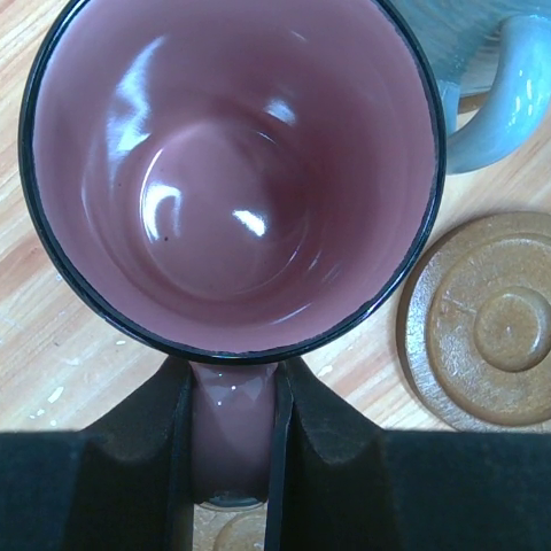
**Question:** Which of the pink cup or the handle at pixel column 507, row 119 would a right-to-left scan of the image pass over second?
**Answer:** the pink cup

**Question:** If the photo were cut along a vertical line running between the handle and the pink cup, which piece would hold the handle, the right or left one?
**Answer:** right

